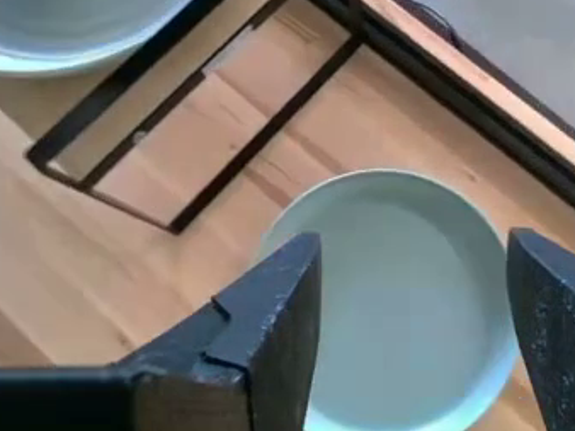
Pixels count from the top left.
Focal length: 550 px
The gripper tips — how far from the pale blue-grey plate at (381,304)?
29.2 cm

